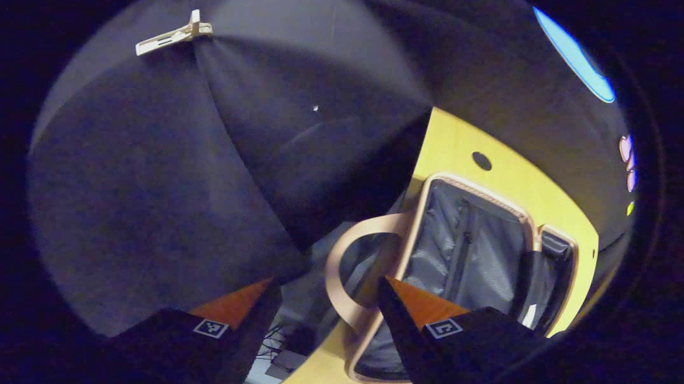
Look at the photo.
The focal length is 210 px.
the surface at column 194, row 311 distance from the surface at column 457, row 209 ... 29.8 centimetres
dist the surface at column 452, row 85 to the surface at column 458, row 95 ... 3.2 centimetres
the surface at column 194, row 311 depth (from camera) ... 6.7 centimetres
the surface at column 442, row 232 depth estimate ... 23.1 centimetres
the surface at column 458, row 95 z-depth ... 37.2 centimetres
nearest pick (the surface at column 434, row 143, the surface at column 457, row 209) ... The surface at column 457, row 209
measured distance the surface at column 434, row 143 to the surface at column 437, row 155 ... 3.9 centimetres
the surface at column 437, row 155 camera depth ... 38.9 centimetres
